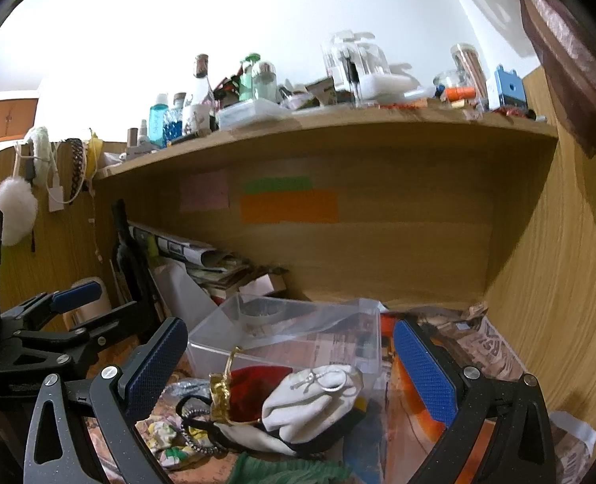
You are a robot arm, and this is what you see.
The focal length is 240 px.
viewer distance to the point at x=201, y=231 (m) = 0.556
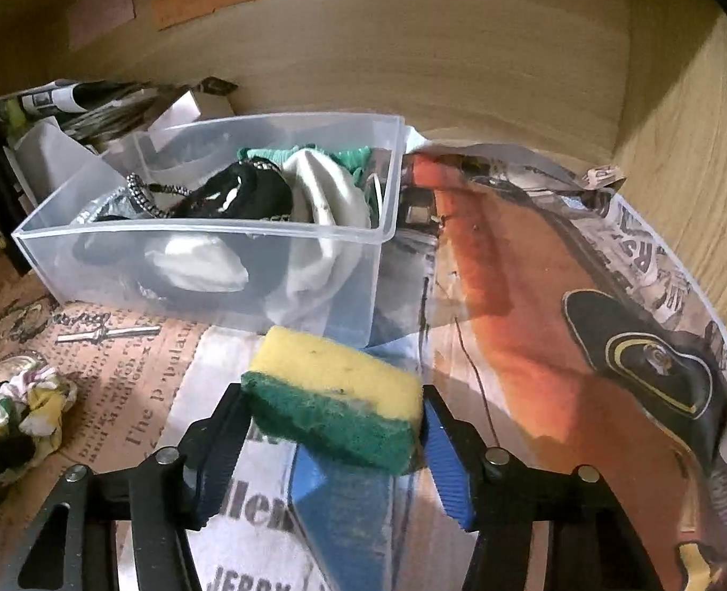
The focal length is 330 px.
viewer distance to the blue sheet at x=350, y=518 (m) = 0.098
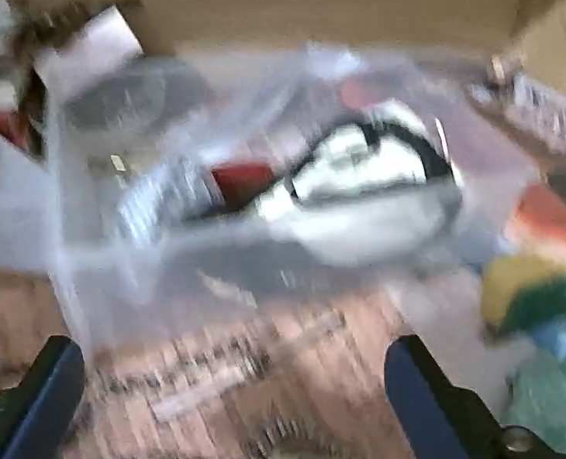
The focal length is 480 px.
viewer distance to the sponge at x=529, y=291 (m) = 0.221
